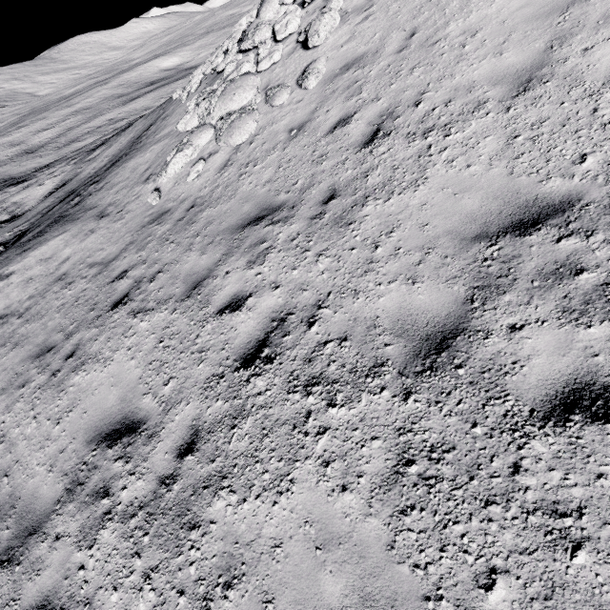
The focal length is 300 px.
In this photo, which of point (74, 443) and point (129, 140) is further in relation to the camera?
point (129, 140)

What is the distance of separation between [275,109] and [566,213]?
701 centimetres

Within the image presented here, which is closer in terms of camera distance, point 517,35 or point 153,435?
point 153,435

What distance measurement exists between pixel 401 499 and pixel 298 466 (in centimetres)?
100

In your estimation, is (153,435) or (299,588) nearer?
(299,588)

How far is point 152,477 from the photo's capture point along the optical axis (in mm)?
3734

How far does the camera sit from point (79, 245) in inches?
390

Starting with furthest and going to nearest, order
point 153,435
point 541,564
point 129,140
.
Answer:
point 129,140, point 153,435, point 541,564

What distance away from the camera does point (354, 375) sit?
329 cm

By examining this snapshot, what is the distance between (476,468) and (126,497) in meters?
3.95

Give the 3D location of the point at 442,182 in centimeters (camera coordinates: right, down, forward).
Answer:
(187, -166, 414)

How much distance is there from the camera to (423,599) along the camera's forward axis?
2186mm

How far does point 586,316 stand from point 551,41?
4.43 metres

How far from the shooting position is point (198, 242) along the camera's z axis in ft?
20.8

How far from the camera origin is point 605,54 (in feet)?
12.8

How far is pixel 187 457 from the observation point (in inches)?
144

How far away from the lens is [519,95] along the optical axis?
13.9 ft

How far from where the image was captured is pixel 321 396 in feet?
10.9

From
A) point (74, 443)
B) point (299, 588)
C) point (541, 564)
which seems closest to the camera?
point (541, 564)

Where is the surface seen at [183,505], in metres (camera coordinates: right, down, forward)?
(-1.34, 2.22, 3.37)

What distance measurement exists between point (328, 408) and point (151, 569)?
2.47 metres

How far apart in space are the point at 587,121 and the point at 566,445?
3741 millimetres

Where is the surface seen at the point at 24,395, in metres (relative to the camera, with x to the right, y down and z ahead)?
(-5.62, 1.80, 6.11)
